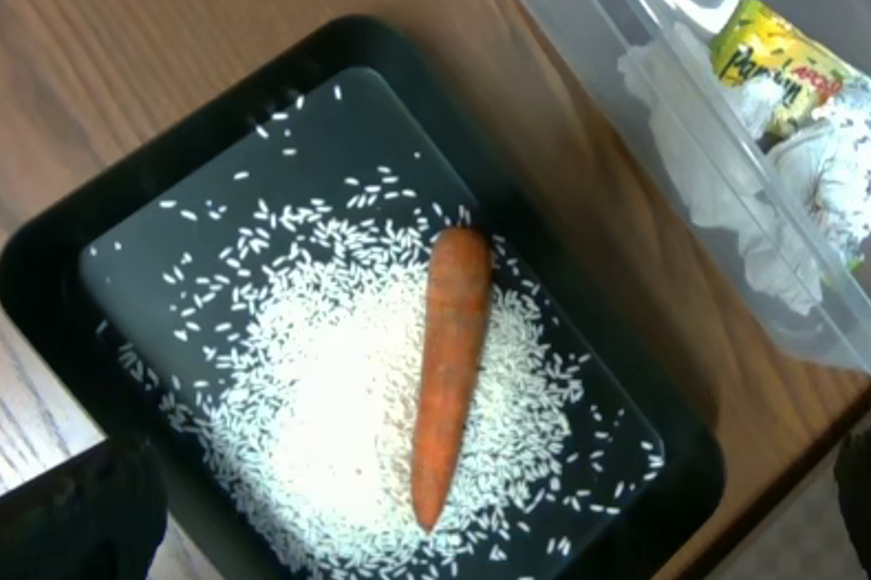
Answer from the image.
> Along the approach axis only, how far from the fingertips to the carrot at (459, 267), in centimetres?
That'd be 19.8 cm.
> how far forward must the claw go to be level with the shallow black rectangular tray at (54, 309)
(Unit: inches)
6.7 in.
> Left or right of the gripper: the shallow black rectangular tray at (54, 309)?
Should be left.
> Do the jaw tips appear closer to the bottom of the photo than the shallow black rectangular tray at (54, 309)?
Yes.
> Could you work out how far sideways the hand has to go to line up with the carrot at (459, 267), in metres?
Maybe 0.015 m left.
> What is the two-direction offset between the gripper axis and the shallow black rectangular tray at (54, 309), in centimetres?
Move 17.9 cm left and 8.9 cm down.
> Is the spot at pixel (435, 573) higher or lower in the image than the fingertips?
The spot at pixel (435, 573) is lower in the image.
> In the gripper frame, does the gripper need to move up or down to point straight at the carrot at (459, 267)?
It's down.
